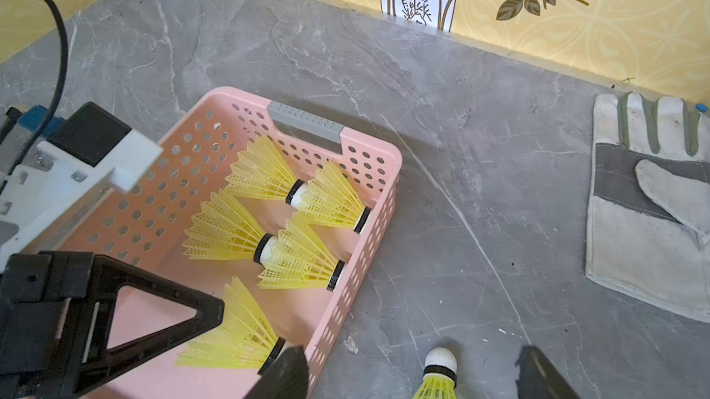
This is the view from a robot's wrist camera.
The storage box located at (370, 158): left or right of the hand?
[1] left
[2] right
[1]
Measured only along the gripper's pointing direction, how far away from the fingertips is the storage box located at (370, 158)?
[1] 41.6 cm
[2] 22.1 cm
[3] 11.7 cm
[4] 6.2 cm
[2]
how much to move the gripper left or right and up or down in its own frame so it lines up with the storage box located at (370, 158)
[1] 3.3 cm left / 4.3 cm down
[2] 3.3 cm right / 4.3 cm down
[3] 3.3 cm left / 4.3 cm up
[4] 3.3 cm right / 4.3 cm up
[1]
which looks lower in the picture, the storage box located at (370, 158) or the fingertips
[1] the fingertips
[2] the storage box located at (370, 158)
[1]
